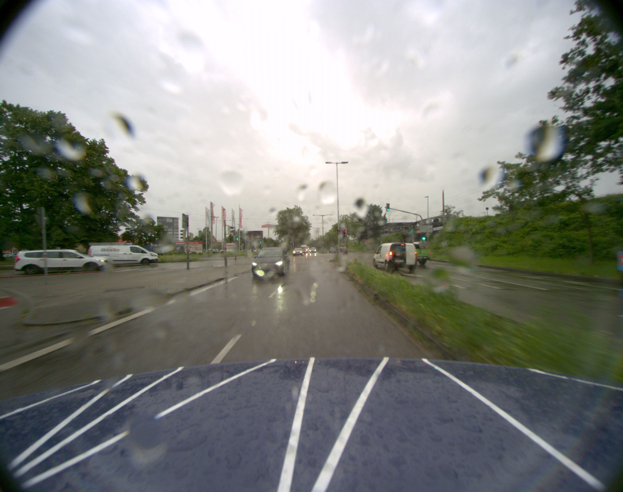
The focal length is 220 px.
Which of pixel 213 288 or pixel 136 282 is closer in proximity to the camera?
pixel 213 288

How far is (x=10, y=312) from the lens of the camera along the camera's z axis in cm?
643

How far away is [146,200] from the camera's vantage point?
46.2m

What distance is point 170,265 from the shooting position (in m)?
21.7

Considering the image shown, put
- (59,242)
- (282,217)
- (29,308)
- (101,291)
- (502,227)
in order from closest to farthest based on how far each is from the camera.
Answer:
1. (29,308)
2. (101,291)
3. (502,227)
4. (59,242)
5. (282,217)

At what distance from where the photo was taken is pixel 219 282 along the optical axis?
11.3m

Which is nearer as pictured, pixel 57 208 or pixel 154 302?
pixel 154 302

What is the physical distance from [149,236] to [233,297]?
52168 mm

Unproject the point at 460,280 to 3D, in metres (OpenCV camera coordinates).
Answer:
(7.24, 1.58, 10.73)

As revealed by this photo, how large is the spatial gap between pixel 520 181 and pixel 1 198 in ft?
185

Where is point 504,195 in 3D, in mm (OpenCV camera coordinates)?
(23890, -6573, 27225)

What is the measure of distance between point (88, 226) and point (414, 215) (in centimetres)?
5135

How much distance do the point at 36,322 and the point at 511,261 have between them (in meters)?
26.8

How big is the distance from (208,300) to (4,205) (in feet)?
143

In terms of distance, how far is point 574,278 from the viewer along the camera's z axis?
10883mm

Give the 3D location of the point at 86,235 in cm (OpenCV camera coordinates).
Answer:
(-3799, -216, 3667)

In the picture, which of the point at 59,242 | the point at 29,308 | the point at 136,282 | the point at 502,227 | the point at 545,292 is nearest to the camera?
the point at 29,308

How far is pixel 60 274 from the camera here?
1569 centimetres

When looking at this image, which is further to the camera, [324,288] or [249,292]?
[324,288]

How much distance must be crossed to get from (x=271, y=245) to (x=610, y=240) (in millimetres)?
60139

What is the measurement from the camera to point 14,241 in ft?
93.7

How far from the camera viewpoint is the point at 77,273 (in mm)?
15788

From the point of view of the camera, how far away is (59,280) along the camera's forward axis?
12.7m
